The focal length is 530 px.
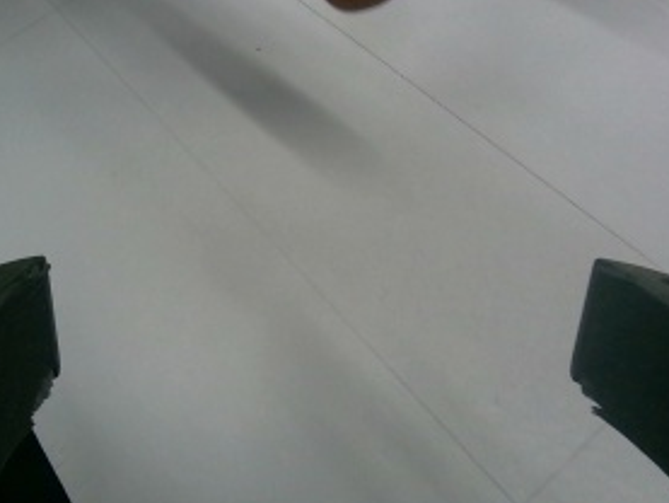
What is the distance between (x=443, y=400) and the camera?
17.6 centimetres

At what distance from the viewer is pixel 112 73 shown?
24.1 cm

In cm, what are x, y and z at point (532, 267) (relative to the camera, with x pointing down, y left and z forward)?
(0.5, -6.8, 19.5)

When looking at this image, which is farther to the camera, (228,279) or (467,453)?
(228,279)

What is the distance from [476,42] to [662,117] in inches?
3.07

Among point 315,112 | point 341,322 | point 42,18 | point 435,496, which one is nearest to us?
point 435,496

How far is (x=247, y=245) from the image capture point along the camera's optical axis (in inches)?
7.92

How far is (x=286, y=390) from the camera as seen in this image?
7.01 inches

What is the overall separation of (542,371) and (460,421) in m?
0.032

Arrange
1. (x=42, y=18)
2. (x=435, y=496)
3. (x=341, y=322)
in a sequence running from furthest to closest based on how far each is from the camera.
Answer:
(x=42, y=18) > (x=341, y=322) > (x=435, y=496)

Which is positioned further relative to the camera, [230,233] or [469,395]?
[230,233]

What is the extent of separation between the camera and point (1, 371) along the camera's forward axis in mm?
67

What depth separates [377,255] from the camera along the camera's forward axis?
0.198 metres

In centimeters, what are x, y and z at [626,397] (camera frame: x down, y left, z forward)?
(2.3, -4.6, 9.0)

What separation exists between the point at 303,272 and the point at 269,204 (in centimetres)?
3.2

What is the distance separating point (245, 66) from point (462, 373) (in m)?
0.162

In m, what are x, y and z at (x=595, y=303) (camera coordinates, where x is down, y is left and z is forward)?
(0.009, -0.044, 0.095)

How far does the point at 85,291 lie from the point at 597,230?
0.191 meters

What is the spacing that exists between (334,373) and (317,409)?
1.3 cm

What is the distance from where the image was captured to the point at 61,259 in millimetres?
200

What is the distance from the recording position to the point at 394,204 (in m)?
0.207

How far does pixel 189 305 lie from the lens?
191 mm
